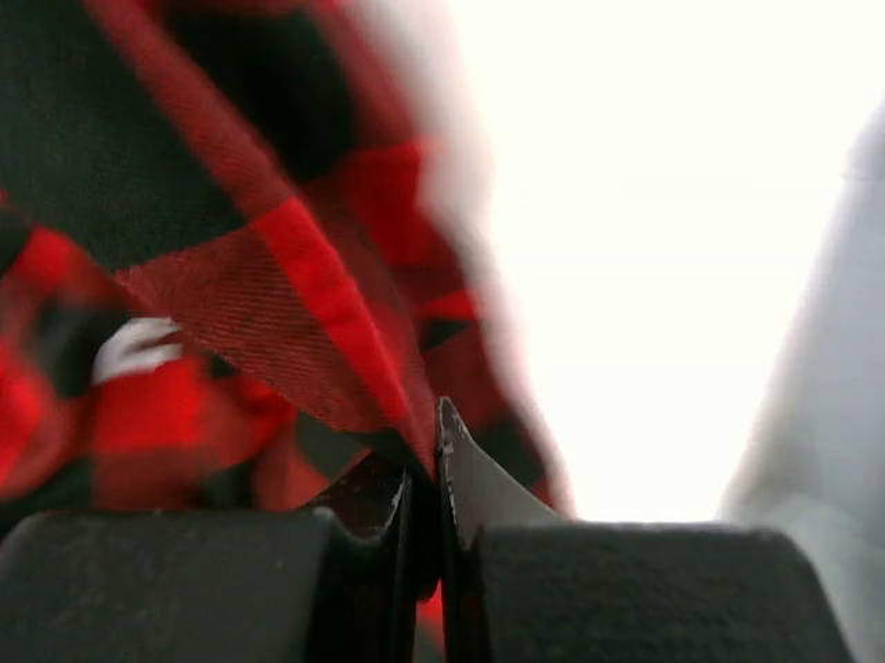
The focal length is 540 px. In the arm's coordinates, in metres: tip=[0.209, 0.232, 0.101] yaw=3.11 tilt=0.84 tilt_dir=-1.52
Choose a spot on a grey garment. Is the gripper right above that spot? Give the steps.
Grey garment: at (812, 477)
Going straight down, the gripper lands at: (443, 384)
Offset right in the picture ≈ 0.157 m
Offset up in the picture ≈ -0.041 m
Picture right, in the arm's axes = (cos(yaw), sin(yaw)) = (cos(3.11), sin(3.11)) = (-1.000, 0.032)
Picture up, in the arm's axes = (-sin(yaw), cos(yaw)) = (-0.032, -1.000)
Move = offset right × picture right + offset up × picture up = 0.157 × (-1.000, 0.032) + (-0.041) × (-0.032, -1.000) = (-0.156, 0.046) m
Target = tip + move = (0.209, 0.232) + (-0.156, 0.046) = (0.053, 0.278) m
Length of the move = √((-0.156)² + 0.046²) = 0.163 m
Lined up (within 0.02 m)? 0.163 ≥ 0.02, so no
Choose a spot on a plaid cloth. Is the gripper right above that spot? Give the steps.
Plaid cloth: at (238, 311)
Going straight down, the gripper lands at: (443, 384)
Offset right in the picture ≈ -0.034 m
Offset up in the picture ≈ 0.026 m
Picture right, in the arm's axes = (cos(yaw), sin(yaw)) = (cos(3.11), sin(3.11)) = (-1.000, 0.032)
Picture up, in the arm's axes = (-sin(yaw), cos(yaw)) = (-0.032, -1.000)
Move = offset right × picture right + offset up × picture up = -0.034 × (-1.000, 0.032) + 0.026 × (-0.032, -1.000) = (0.033, -0.027) m
Target = tip + move = (0.209, 0.232) + (0.033, -0.027) = (0.242, 0.205) m
Length of the move = √(0.033² + (-0.027)²) = 0.043 m
Lined up (within 0.02 m)? 0.043 ≥ 0.02, so no
